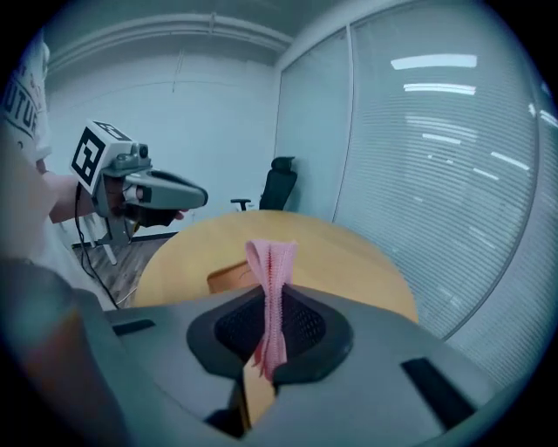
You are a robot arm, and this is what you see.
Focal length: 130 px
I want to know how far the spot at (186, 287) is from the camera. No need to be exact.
30 cm
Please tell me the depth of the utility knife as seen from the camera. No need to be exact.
no utility knife visible
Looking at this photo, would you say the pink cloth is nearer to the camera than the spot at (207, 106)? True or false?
true
